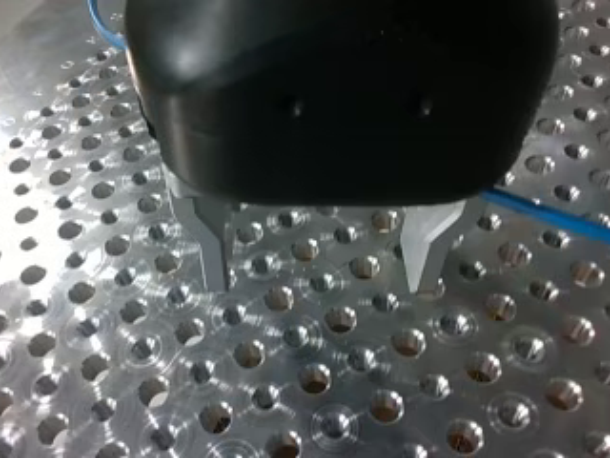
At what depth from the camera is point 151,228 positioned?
19.8cm

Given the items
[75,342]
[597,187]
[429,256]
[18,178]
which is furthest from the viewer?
[18,178]

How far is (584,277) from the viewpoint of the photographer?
17.3cm

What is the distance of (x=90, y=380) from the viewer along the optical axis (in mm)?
163

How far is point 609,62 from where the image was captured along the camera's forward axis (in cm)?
23.2

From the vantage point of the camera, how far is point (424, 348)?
0.162 meters

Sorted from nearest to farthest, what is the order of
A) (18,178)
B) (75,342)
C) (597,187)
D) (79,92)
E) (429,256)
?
(429,256)
(75,342)
(597,187)
(18,178)
(79,92)

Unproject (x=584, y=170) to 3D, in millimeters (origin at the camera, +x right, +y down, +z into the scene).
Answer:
(92, -19, 198)

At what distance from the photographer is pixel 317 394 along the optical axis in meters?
0.156

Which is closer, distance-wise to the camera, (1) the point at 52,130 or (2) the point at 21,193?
(2) the point at 21,193

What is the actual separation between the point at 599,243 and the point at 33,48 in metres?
0.253

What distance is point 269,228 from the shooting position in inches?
7.62

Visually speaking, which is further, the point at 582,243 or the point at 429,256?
the point at 582,243

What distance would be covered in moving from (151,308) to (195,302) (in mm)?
14

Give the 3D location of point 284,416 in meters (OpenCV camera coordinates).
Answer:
(-0.005, 0.050, 0.152)

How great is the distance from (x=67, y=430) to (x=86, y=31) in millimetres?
198

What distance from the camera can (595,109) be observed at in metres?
0.216

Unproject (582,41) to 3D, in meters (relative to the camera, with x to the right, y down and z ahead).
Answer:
(0.111, -0.075, 0.241)

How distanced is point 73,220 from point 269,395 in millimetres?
99

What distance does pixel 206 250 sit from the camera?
14.9 cm

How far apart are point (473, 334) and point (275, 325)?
0.056 m

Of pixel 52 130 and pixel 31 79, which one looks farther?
pixel 31 79
